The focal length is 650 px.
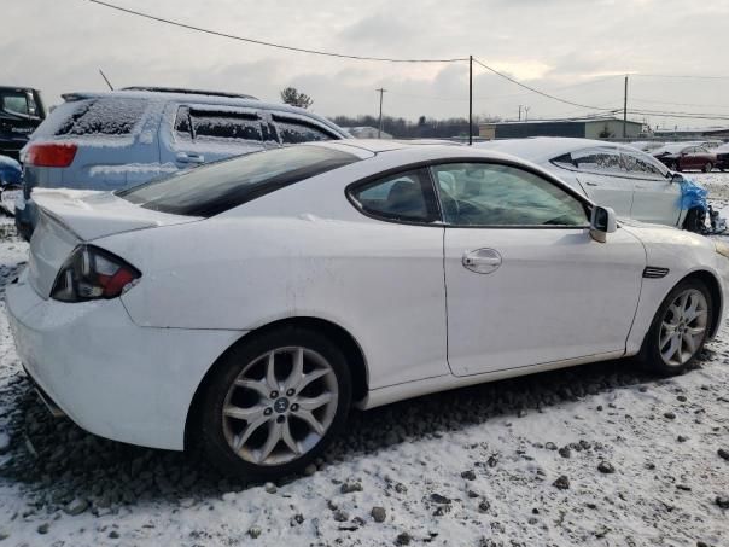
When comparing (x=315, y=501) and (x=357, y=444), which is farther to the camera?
(x=357, y=444)

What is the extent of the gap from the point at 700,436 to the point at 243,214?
8.12ft

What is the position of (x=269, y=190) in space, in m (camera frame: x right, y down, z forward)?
(-0.41, -0.36, 2.82)

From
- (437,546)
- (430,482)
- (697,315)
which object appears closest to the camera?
(437,546)

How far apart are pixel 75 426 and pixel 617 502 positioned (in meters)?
2.45

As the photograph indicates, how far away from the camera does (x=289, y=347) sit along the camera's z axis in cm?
262

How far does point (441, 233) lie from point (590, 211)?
113cm

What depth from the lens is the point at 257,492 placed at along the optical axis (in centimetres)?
266

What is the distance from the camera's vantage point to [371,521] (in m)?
2.49

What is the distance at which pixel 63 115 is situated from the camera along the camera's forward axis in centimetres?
566

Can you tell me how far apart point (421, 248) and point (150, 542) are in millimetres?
1589

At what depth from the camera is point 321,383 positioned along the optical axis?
2.81 m

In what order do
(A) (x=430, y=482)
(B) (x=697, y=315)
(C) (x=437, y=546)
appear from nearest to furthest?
(C) (x=437, y=546)
(A) (x=430, y=482)
(B) (x=697, y=315)

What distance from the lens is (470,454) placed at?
3029 millimetres

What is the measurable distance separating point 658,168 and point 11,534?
800cm

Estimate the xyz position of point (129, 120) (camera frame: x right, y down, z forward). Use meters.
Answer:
(-2.08, -1.36, 5.78)

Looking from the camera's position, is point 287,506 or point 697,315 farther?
point 697,315

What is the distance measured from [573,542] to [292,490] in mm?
1101

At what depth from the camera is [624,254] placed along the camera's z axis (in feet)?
12.0

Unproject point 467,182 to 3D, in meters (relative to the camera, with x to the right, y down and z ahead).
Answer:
(0.52, -0.45, 3.27)

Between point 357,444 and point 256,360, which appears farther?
point 357,444

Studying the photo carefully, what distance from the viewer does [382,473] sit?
2.83 meters

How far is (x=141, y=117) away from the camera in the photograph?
5.83m
